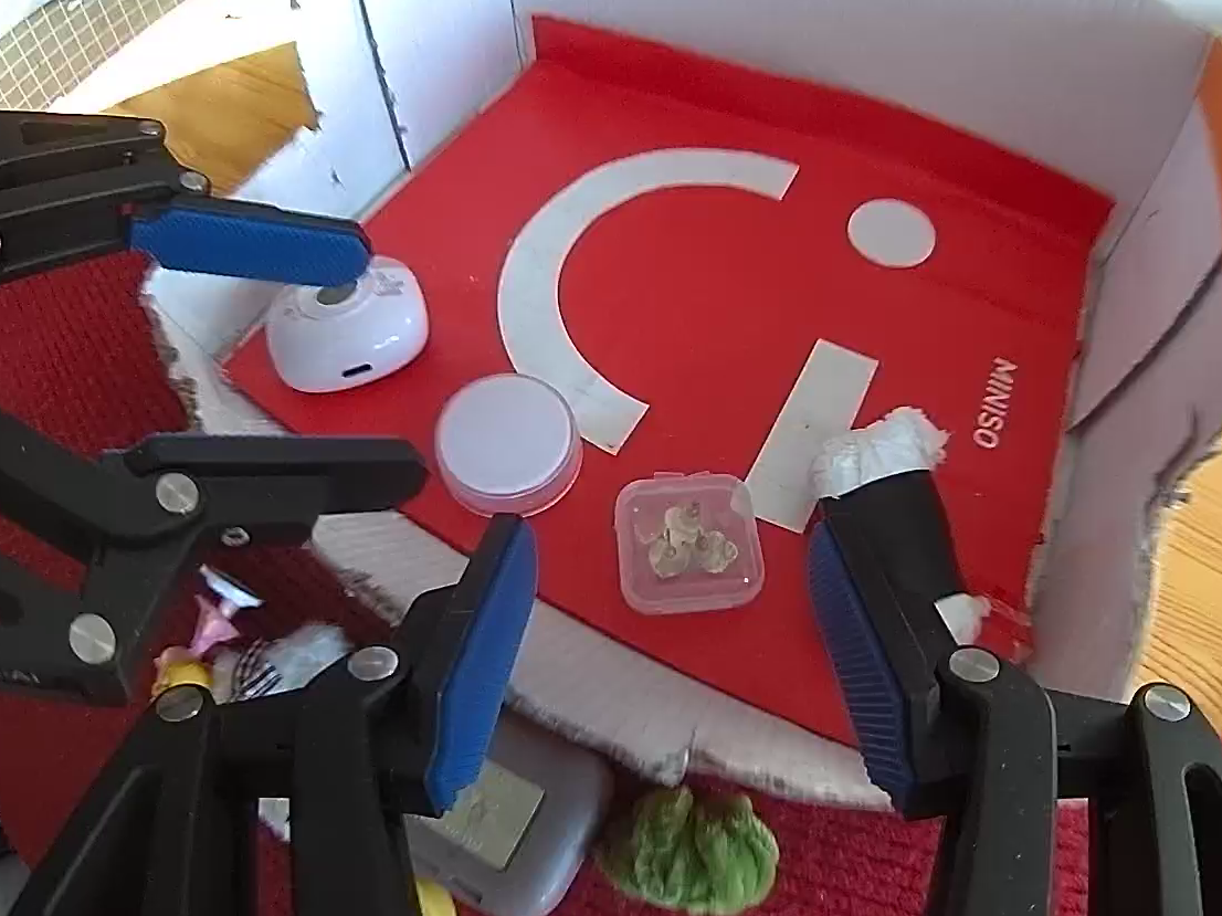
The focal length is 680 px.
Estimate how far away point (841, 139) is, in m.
0.233
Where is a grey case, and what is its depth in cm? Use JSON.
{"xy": [506, 846], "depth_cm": 11.6}
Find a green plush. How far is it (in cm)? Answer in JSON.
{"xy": [688, 852], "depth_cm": 11.8}
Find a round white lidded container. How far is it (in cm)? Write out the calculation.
Position in the image: (506, 441)
Endpoints: (433, 444), (582, 444)
Apparent size = 582 - 433 = 149 px
Actual size ≈ 3.9 cm
Depth = focal length * actual size / apparent size = 680 * 3.9 / 149 = 17.8 cm
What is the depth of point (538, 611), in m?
0.160
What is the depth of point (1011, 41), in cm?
17.2
